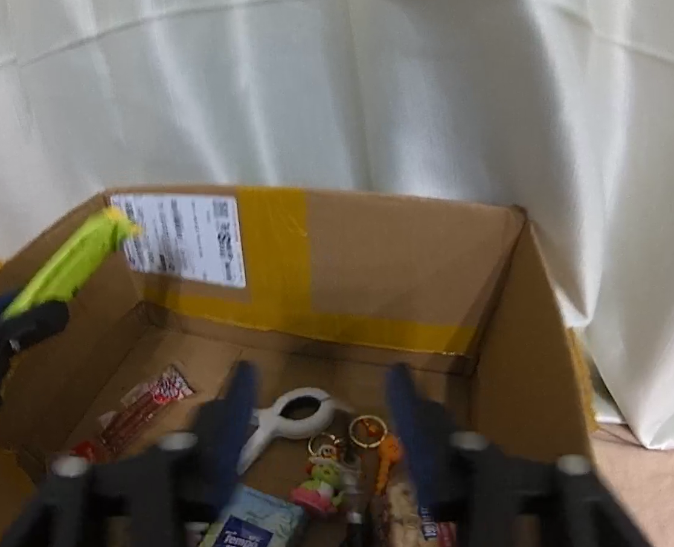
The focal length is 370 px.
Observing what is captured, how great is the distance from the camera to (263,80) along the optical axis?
0.222 metres

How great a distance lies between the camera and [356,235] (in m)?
0.243

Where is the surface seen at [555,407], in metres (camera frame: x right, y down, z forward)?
(0.089, 0.054, 0.124)

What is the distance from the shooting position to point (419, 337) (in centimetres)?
27.9

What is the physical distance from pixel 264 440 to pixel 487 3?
0.970ft

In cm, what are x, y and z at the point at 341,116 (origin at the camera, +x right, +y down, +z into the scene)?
(0.4, -10.7, 23.6)

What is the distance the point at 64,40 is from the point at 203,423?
281mm

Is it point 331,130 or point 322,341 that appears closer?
point 331,130

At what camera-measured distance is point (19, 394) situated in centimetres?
19.6

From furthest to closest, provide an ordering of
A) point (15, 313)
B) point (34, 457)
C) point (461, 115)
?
point (34, 457) > point (461, 115) > point (15, 313)

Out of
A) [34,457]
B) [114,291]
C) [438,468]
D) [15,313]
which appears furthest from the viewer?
[114,291]

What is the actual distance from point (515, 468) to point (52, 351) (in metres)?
0.319

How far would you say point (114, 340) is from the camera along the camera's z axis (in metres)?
0.306

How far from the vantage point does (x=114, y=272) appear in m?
0.297

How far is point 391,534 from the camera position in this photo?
0.157 meters

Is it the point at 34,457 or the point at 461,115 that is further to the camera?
the point at 34,457

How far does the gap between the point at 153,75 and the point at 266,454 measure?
0.289 m

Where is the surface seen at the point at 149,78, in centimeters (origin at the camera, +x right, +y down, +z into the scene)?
(-13.1, -13.9, 21.0)

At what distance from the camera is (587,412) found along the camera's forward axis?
10.0 centimetres

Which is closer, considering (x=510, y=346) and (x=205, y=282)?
(x=510, y=346)

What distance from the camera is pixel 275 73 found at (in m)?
0.220

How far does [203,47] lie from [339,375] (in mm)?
277

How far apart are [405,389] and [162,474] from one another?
2.75 inches
